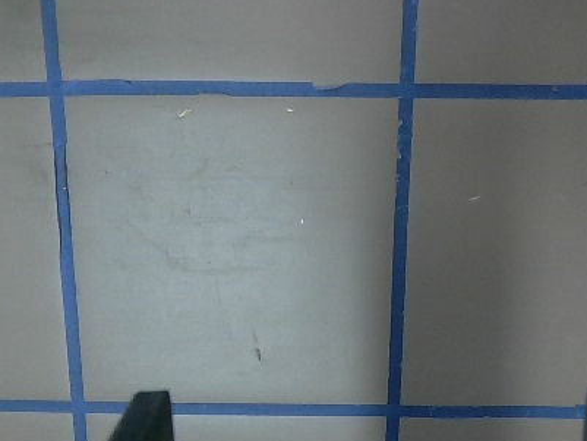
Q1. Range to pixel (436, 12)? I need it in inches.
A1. 17.7

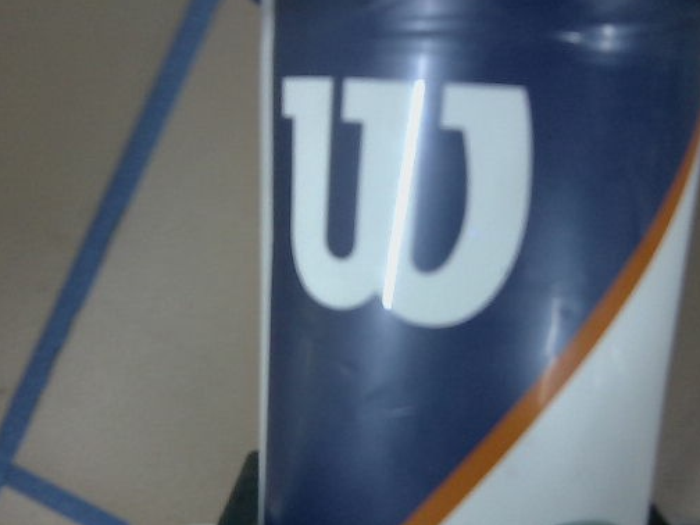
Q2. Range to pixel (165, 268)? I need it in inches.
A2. 9.2

